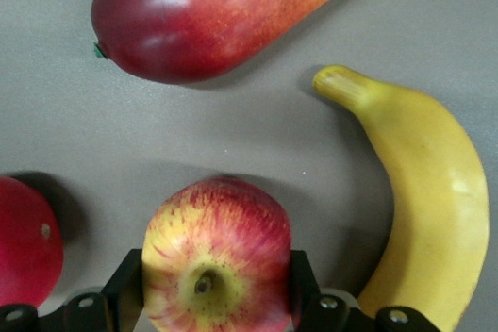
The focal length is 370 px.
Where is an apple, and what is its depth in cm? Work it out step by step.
Location: (216, 265)
Opposite edges: (142, 268), (288, 267)
Apparent span = √((288 − 142)² + (268 − 267)²) = 146 px
Physical span ≈ 5.7 cm
Depth = focal length × physical span / apparent span = 370 × 5.7 / 146 = 14.4 cm
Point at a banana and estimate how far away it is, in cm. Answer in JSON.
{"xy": [430, 194], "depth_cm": 15.9}
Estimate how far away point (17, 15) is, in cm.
19.5
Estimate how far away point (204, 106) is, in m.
0.196
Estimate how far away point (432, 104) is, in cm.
16.4
